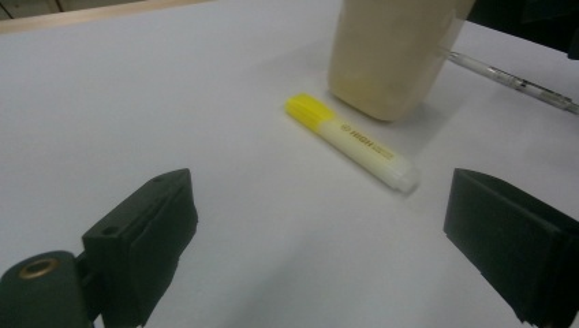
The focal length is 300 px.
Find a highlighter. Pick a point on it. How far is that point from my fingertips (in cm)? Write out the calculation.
Where the fingertips would meet: at (314, 183), depth ≈ 11.4 cm
Highlighter: at (391, 167), depth ≈ 20.4 cm
Forward = object depth - fingertip depth = 20.4 - 11.4 = 9.0 cm
Right of the fingertips ≈ 6.0 cm
Down from the fingertips ≈ -0.5 cm
Total distance = √(forward² + right² + down²) = √(9.0² + 6.0² + (-0.5)²) = 10.8 cm
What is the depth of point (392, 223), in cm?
19.0
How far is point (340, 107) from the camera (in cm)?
27.2
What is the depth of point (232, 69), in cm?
30.0
